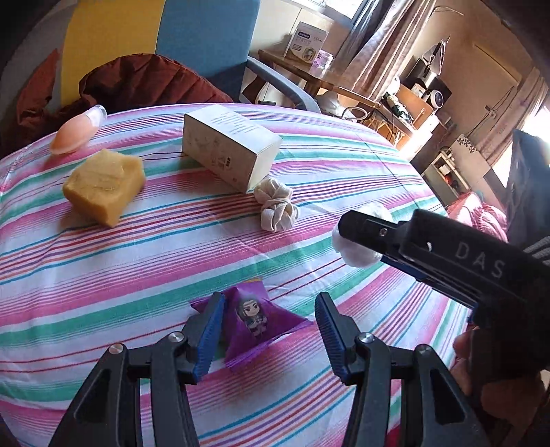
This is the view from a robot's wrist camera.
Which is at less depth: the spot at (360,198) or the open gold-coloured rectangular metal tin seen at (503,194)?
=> no open gold-coloured rectangular metal tin visible
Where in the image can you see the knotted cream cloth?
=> (277,205)
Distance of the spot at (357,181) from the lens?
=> approximately 12.0 inches
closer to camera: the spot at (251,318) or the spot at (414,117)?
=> the spot at (251,318)
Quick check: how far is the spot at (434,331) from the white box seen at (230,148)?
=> approximately 12.5 inches
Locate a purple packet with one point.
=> (254,323)
